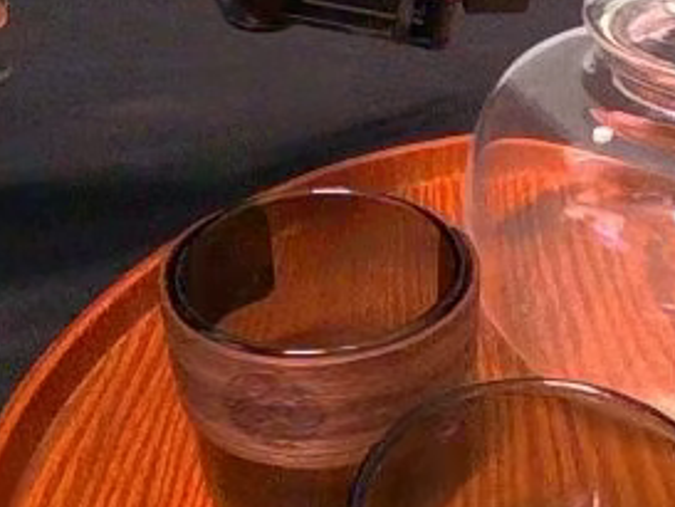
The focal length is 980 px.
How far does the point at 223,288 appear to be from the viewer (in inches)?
9.89

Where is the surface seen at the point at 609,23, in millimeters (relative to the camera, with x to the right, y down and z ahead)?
(70, -60, 246)

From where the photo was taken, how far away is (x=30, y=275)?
1.130 feet

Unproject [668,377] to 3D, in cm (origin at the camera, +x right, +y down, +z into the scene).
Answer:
(7.9, 3.0, 22.5)

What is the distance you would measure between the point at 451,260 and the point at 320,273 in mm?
45

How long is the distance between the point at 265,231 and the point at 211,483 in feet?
0.210

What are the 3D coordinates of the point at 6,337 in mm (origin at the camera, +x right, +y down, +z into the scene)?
(-98, 26, 316)

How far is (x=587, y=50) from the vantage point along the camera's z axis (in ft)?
0.841

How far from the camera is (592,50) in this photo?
0.254m

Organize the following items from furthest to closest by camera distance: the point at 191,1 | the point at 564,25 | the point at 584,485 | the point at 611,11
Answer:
the point at 191,1
the point at 564,25
the point at 611,11
the point at 584,485

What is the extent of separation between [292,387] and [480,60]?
0.314 metres

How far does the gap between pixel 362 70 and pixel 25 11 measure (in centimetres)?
21.2

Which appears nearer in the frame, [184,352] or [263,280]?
[184,352]

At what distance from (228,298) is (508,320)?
0.073 metres

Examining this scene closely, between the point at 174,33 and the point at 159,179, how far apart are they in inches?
6.22

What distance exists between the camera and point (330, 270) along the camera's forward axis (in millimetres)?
264

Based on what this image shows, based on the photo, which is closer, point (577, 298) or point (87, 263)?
point (577, 298)

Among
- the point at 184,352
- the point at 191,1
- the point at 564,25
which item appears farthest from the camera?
the point at 191,1

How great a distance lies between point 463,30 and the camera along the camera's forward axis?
0.512 metres

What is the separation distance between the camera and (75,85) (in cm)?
47.7

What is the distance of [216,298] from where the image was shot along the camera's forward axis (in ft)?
0.820

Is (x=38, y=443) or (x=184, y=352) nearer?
(x=184, y=352)

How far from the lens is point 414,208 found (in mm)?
244
